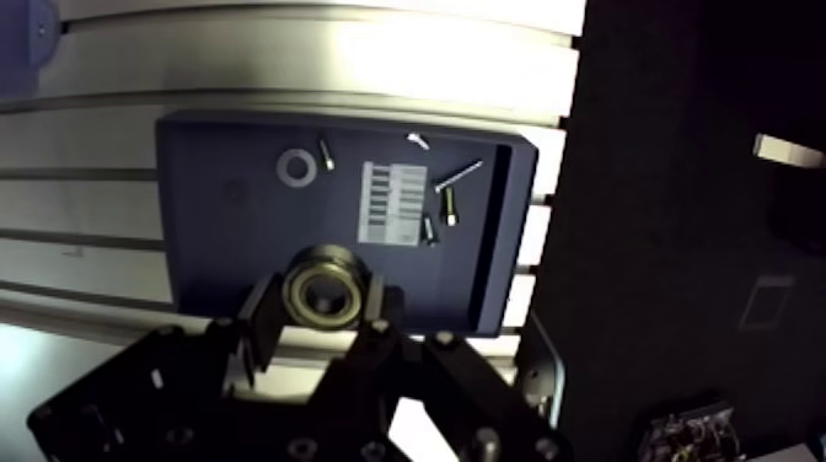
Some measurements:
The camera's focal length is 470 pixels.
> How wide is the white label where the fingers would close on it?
3.6 centimetres
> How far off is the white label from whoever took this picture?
26.9 centimetres
